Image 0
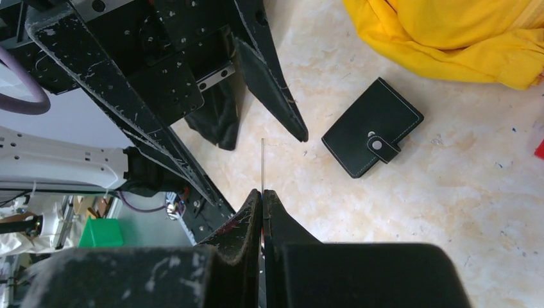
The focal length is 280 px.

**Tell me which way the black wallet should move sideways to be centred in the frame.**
left

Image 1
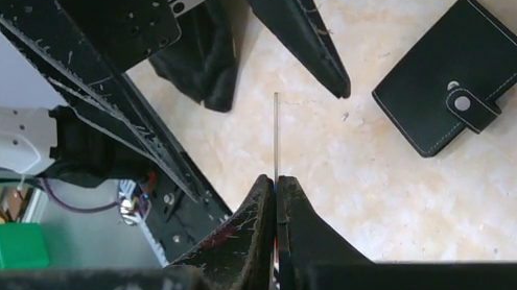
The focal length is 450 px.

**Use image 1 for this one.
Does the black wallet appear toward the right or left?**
right

